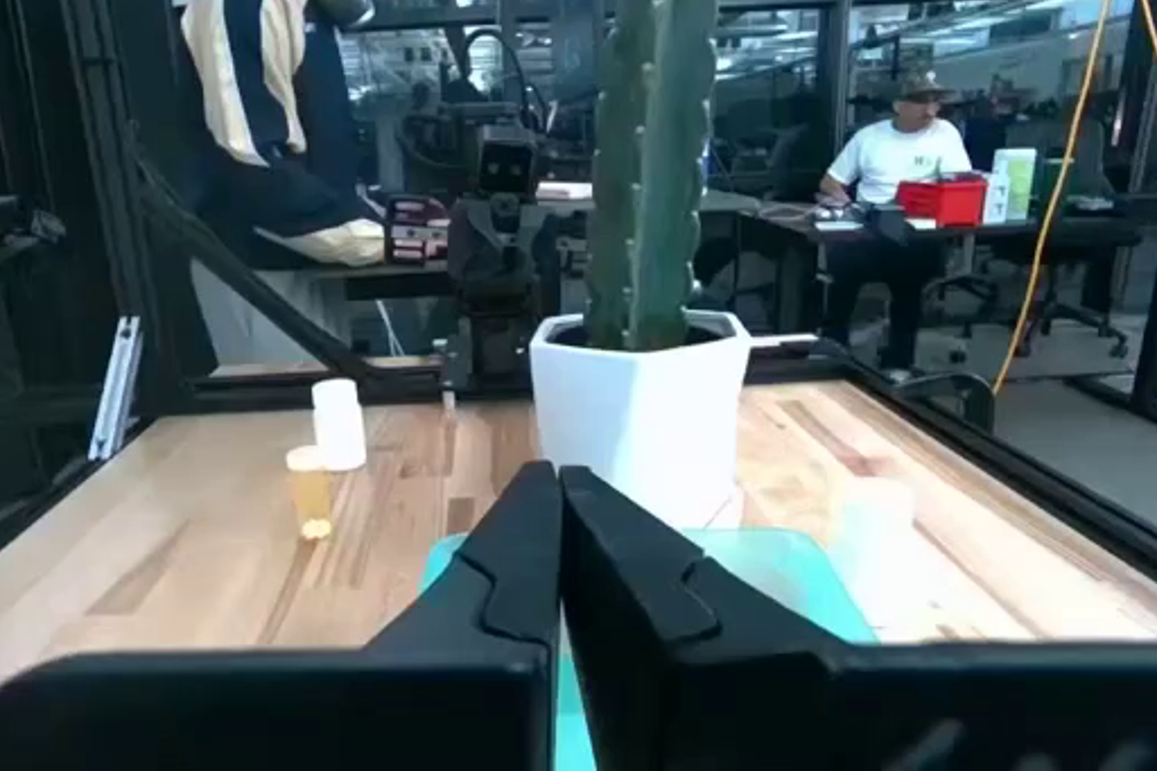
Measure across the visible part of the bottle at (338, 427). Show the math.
Physical span: about 7.6 cm
Endpoints: (332, 379), (344, 469)
Span in pixels = sqrt((344 - 332)^2 + (469 - 379)^2) = 91 px
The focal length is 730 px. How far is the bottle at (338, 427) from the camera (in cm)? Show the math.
Distance from the camera = focal length * physical span / span in pixels = 730 * 7.6 / 91 = 61.0 cm
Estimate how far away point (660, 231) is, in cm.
41.9
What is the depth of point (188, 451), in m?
0.67
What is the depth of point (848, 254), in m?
2.54
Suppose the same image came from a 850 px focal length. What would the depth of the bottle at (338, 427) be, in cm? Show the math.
Distance from the camera = focal length * physical span / span in pixels = 850 * 7.6 / 91 = 71.0 cm
